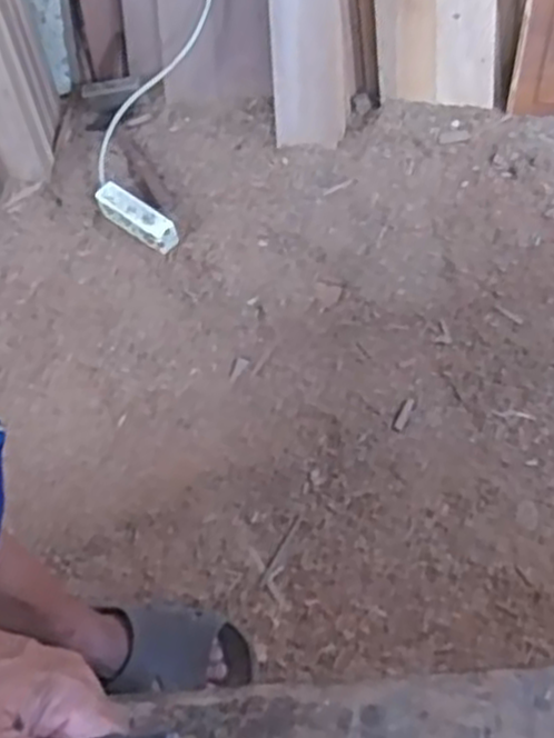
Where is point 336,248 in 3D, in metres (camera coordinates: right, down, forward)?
(0.095, -0.194, 1.344)

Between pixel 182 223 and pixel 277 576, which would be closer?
pixel 277 576

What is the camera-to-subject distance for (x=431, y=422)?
1.244 metres

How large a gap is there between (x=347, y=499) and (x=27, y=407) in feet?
1.641

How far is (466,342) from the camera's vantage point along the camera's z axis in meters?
1.276

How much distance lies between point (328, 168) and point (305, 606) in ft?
2.230

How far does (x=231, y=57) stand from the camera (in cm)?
139.6

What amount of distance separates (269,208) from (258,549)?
535 millimetres

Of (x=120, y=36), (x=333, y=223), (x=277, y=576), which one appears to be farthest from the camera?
(x=120, y=36)

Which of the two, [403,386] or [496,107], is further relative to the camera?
[496,107]

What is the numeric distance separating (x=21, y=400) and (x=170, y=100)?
587 millimetres

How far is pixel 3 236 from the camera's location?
4.642ft

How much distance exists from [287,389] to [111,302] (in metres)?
0.316

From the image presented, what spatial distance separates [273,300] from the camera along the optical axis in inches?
51.82

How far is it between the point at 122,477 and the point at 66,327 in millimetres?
265

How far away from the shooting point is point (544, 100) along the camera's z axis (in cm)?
139.4

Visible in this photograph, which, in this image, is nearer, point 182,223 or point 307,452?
point 307,452

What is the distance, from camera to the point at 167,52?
1.454 meters

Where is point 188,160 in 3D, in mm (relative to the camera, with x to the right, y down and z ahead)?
(-156, -366, 1459)

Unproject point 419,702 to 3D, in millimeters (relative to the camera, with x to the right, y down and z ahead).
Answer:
(80, 181, 513)

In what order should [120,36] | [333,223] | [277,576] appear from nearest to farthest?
[277,576] < [333,223] < [120,36]

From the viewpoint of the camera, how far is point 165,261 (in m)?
1.363

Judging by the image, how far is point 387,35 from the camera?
1330mm
